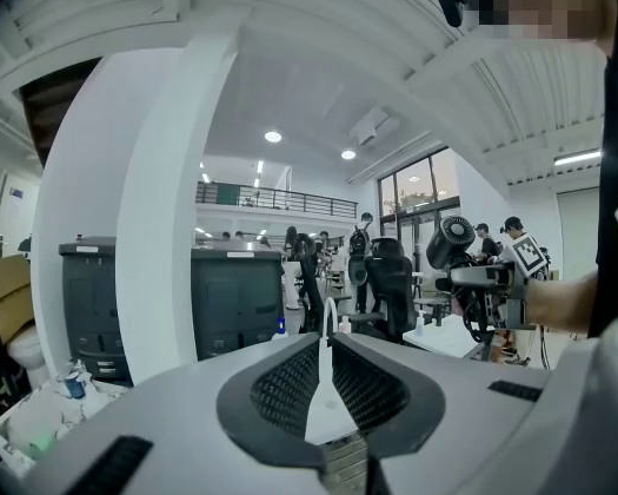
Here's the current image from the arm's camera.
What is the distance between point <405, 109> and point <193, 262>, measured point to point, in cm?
Roughly 213.6 cm.
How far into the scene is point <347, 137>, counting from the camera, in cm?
It's roughly 547.7 cm from the lens.
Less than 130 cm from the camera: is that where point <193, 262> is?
Yes.
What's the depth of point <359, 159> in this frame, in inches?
258.1 in or so.
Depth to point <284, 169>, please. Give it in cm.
668.4 cm.
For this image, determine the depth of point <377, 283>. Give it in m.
Point <377, 283> sits about 1.451 m away.
